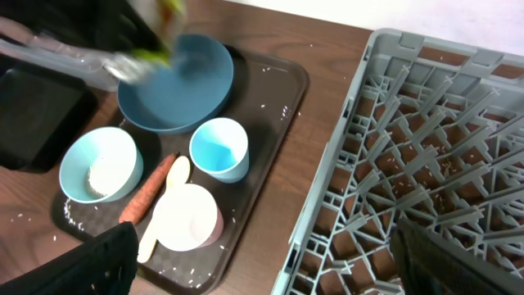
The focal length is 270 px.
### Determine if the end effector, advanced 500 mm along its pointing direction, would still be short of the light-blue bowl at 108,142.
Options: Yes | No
No

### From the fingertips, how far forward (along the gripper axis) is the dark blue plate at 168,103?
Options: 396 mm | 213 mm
396 mm

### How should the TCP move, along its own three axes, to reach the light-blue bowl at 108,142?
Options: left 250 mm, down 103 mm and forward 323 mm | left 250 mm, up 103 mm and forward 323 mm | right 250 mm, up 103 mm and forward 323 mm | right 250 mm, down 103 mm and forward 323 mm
left 250 mm, down 103 mm and forward 323 mm

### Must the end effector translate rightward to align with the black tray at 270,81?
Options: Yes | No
Yes

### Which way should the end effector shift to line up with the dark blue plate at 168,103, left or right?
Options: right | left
left

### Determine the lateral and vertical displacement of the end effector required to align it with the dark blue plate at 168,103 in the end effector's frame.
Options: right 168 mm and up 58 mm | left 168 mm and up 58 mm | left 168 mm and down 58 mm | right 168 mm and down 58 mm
left 168 mm and down 58 mm

